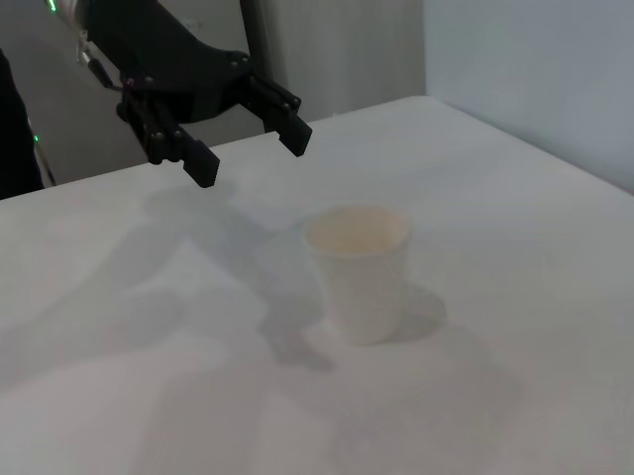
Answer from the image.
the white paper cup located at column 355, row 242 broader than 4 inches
no

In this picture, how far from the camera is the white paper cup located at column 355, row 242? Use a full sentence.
The camera is separated from the white paper cup located at column 355, row 242 by 0.43 meters.

